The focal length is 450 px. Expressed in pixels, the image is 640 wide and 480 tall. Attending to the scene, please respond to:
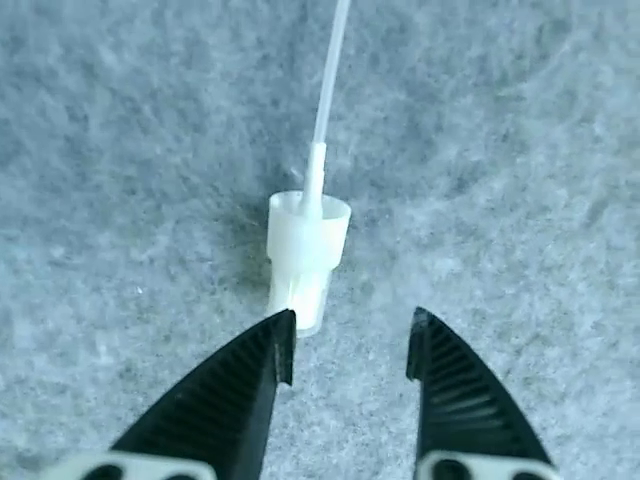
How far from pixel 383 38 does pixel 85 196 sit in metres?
0.102

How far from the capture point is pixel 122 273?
0.144 meters

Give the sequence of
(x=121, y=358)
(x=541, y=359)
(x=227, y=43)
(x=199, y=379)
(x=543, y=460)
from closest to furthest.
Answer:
1. (x=543, y=460)
2. (x=199, y=379)
3. (x=227, y=43)
4. (x=121, y=358)
5. (x=541, y=359)

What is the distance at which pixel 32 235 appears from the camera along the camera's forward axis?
5.34 inches

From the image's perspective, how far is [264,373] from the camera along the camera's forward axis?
0.343ft

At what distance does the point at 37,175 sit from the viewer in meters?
0.131

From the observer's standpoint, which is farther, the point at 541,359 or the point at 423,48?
the point at 541,359

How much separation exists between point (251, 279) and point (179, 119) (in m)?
0.056

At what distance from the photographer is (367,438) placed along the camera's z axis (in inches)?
7.02

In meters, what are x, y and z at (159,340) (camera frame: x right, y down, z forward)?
(-0.058, 0.034, 0.153)

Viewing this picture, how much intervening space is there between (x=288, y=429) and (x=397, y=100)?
0.124 metres

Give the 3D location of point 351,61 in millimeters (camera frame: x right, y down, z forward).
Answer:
(6, -55, 138)

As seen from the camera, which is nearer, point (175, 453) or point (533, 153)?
point (175, 453)

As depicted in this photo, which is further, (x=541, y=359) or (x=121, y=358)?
(x=541, y=359)

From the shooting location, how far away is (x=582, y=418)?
0.201 metres

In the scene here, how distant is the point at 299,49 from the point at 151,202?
6.5cm

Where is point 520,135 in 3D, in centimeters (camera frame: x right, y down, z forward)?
(6.6, -3.6, 15.7)

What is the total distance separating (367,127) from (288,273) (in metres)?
0.053

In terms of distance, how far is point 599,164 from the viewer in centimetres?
16.7

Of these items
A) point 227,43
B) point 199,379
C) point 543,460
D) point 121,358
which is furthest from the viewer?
point 121,358

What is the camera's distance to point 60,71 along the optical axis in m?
0.124

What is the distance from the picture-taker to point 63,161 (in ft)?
0.431

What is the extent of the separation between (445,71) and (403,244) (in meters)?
0.059
